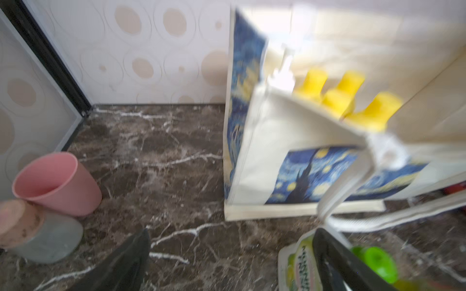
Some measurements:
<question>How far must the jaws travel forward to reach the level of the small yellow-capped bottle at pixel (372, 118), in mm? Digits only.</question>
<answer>132</answer>
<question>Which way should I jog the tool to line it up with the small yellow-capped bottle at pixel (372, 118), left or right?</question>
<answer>right</answer>
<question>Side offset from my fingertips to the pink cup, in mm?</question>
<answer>left: 308</answer>
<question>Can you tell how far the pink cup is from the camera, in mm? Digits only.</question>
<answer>284</answer>
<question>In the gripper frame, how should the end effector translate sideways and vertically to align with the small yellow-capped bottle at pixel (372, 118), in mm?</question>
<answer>right: 177 and up: 24</answer>
